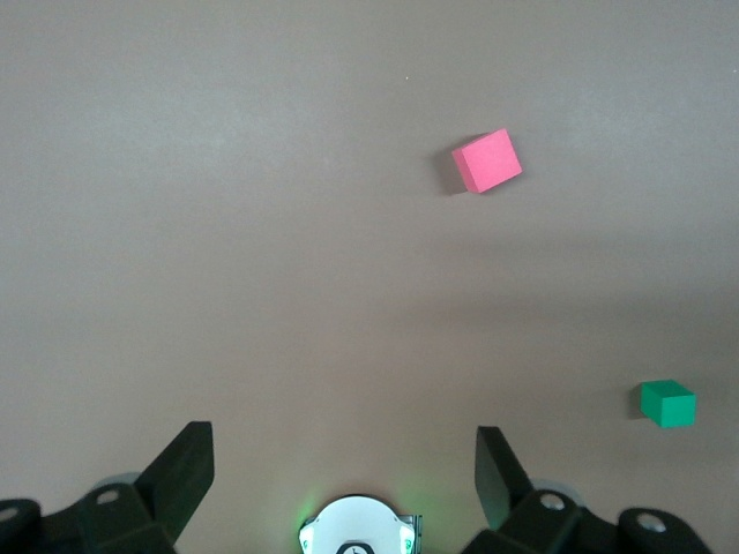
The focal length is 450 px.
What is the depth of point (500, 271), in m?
0.64
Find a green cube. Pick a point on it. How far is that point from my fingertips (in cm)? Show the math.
Where the fingertips would meet: pixel (345, 451), depth ≈ 16.4 cm
Green cube: pixel (667, 403), depth ≈ 64.8 cm
Ahead = object depth - fingertip depth = 64.8 - 16.4 = 48.4 cm
Right of the fingertips ≈ 44.1 cm
Down from the fingertips ≈ 11.5 cm
Total distance = √(ahead² + right² + down²) = √(48.4² + 44.1² + 11.5²) = 66.5 cm
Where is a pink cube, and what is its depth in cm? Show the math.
Position in the image: (486, 161)
Edges: (461, 173), (514, 151)
Apparent size = √((514 - 461)² + (173 - 151)²) = 57 px
Real size ≈ 6.9 cm
Distance = focal length · real size / apparent size = 450 · 6.9 / 57 = 54.5 cm
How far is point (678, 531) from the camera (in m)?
0.09
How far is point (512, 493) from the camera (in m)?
0.12
